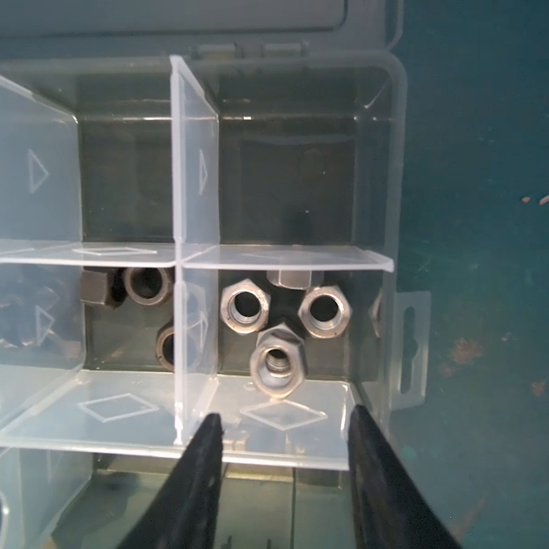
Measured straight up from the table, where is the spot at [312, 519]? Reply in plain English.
Relative to the table, the height of the spot at [312, 519] is 15mm.
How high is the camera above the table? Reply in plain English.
The camera is 157mm above the table.
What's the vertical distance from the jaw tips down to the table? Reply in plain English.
The fingertips are 68mm off the table.
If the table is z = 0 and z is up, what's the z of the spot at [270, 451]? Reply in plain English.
Measured up from the table, the spot at [270, 451] is at 54mm.
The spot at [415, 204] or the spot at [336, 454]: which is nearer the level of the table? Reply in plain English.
Of the spot at [415, 204] and the spot at [336, 454], the spot at [415, 204] is lower.
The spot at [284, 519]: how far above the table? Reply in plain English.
Relative to the table, the height of the spot at [284, 519] is 17mm.
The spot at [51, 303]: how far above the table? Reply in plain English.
The spot at [51, 303] is 21mm above the table.
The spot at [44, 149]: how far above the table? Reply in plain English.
Measured up from the table, the spot at [44, 149] is at 19mm.
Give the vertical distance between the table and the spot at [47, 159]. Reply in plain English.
Relative to the table, the height of the spot at [47, 159] is 18mm.
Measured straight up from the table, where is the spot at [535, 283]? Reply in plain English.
The spot at [535, 283] is 0mm above the table.
